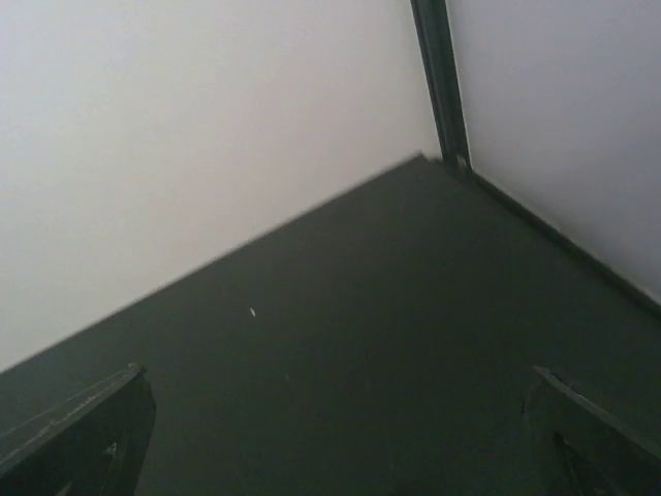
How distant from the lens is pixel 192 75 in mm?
470

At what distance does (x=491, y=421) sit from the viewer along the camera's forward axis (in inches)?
12.32

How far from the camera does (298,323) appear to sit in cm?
45.6

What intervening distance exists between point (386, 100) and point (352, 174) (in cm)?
11.2

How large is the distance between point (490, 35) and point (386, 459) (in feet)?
1.432

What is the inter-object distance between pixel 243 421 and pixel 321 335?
0.377 feet

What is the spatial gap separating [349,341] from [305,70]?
0.333 meters

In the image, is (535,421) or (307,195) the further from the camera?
(307,195)

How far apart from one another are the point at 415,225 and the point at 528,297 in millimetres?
165

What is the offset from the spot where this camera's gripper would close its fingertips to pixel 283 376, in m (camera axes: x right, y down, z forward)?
(-0.047, 0.097, 0.318)

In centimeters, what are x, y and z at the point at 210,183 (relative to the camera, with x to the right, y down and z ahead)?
(-15.6, -8.9, 54.3)

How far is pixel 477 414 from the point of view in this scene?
12.60 inches

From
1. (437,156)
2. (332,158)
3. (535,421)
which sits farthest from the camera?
(437,156)

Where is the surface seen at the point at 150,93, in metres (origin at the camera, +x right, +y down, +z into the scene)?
(-0.205, -0.181, 0.467)

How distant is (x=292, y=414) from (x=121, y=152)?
0.369 meters

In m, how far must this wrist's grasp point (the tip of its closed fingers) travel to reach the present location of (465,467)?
0.259

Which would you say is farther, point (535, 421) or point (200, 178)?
point (200, 178)

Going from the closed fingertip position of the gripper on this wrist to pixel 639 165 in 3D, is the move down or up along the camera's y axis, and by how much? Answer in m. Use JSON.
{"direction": "up", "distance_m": 0.102}

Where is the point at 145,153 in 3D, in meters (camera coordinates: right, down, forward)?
(-0.225, -0.119, 0.500)

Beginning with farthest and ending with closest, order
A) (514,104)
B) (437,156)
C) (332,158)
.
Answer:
1. (437,156)
2. (332,158)
3. (514,104)

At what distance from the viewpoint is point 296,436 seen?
362 millimetres

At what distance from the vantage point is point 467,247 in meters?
0.447

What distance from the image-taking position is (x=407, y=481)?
0.305 meters

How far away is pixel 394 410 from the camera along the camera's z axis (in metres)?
0.347

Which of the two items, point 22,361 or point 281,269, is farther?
point 22,361

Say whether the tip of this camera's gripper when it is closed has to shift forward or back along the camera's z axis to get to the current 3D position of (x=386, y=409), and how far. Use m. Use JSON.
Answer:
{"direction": "forward", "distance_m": 0.254}

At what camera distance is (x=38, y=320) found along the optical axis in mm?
578
